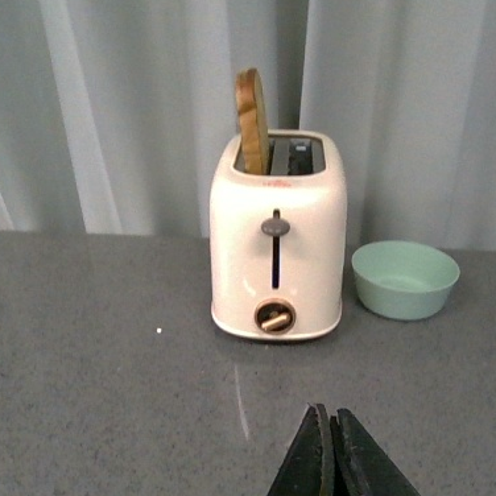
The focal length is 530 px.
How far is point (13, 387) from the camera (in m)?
0.48
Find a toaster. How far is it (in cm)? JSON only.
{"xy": [279, 242], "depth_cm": 45.8}
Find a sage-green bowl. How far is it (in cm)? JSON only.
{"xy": [405, 277], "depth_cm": 65.0}
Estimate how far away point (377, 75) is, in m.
0.63
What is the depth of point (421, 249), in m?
0.64
